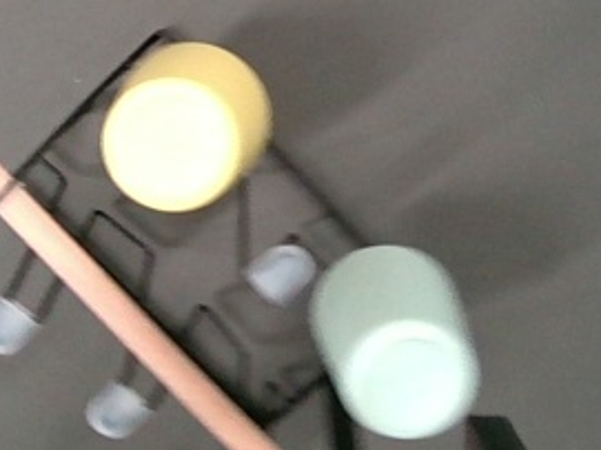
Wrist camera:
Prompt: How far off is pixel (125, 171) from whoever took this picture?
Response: 0.348 meters

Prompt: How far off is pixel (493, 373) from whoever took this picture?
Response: 0.567 meters

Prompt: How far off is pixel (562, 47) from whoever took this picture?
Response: 0.501 meters

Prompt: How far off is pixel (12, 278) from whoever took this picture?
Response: 0.526 meters

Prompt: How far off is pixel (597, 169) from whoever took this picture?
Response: 0.527 meters

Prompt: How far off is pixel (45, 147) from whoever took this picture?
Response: 0.500 meters

